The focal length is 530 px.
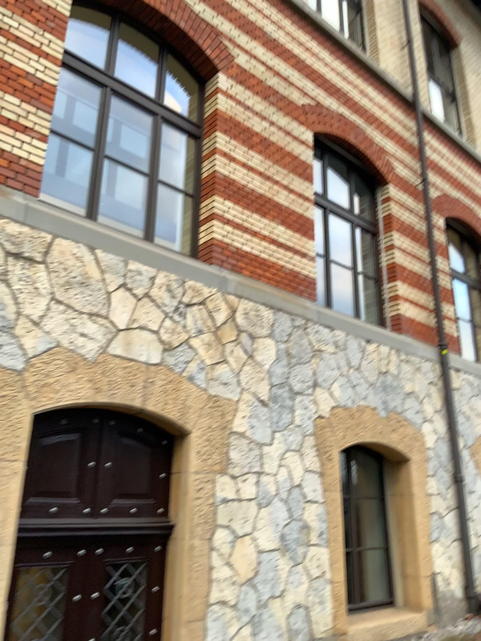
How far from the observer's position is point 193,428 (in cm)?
445

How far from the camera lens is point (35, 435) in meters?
3.78

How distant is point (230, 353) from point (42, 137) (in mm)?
2418

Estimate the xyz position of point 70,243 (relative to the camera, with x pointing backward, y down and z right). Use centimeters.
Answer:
(-407, -54, -129)

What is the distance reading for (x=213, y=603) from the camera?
414cm

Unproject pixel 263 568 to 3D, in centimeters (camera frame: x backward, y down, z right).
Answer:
(-456, 218, 20)

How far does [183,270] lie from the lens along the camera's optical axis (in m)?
4.80

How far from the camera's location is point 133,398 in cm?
412

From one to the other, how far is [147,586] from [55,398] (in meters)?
1.67

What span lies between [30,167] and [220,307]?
6.52 feet

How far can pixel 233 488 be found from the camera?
4.55 meters

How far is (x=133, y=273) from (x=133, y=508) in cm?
188

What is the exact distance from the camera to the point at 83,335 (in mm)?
3975

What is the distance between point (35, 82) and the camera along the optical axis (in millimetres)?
4352

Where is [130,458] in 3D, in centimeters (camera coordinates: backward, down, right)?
(-429, 116, -88)

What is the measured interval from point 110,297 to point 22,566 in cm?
197

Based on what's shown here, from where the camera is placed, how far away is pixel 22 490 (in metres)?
3.60
